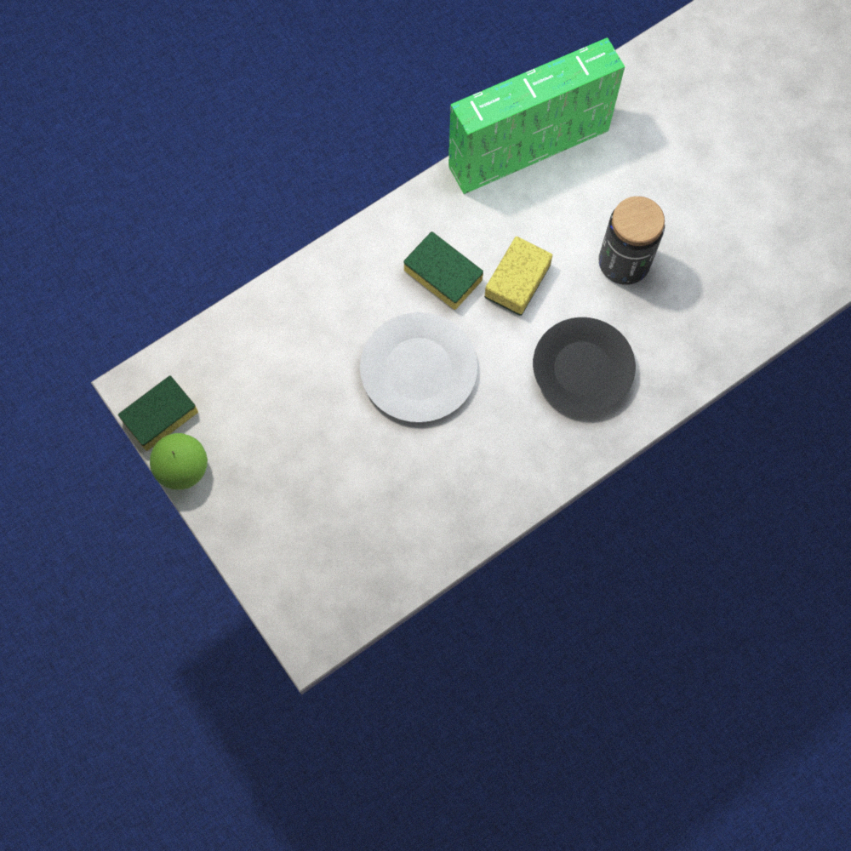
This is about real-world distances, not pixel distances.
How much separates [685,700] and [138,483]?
124.8 centimetres

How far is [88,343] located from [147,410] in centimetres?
106.7

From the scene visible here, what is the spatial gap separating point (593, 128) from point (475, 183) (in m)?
0.212

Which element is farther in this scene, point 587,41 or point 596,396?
point 587,41

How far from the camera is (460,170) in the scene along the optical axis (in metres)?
2.038

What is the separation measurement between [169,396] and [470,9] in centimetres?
167.4

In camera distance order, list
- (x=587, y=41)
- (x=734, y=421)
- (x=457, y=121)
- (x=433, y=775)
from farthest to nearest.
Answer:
(x=587, y=41) > (x=734, y=421) > (x=433, y=775) > (x=457, y=121)

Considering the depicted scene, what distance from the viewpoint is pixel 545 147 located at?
2.069 metres

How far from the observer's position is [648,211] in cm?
191.3

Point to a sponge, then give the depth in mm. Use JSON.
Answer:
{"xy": [443, 270], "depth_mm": 2009}

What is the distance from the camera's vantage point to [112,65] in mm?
3158

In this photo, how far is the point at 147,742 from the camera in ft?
8.731

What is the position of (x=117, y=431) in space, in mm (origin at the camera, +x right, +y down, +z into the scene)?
(-678, 12, 2869)

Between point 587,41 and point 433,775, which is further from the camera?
point 587,41

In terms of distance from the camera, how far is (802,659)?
271.6 cm

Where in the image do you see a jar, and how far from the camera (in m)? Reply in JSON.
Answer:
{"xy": [631, 240], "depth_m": 1.899}

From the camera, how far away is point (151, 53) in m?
3.170

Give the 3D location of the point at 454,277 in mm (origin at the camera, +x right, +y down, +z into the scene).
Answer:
(44, -228, 2005)

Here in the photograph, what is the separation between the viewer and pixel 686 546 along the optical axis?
2.791 metres
